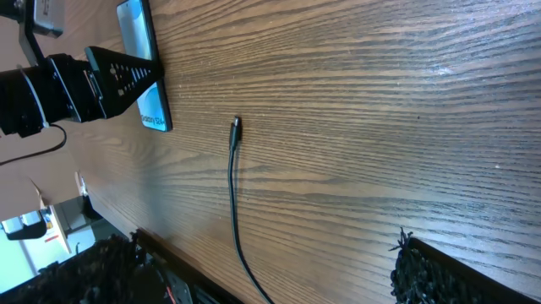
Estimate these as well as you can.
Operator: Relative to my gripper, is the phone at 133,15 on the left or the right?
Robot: left
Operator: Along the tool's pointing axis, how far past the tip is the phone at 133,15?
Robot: approx. 0.287 m
